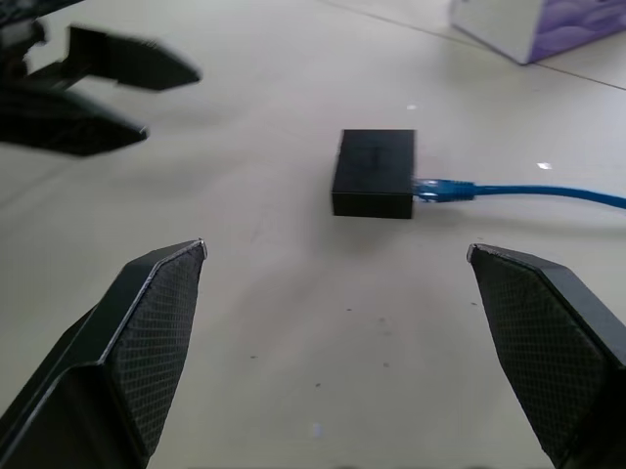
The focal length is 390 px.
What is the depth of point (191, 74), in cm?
23.8
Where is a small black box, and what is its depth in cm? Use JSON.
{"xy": [373, 186], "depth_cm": 18.7}
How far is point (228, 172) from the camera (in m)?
0.224
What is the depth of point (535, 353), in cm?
7.3
